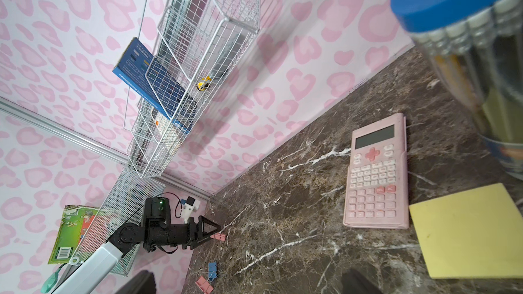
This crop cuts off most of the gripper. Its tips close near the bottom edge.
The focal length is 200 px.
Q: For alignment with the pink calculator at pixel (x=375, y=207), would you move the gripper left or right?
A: right
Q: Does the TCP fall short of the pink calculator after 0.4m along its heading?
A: no
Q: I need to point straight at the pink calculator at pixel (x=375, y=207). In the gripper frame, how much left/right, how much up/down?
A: right: 0.176m, down: 0.073m
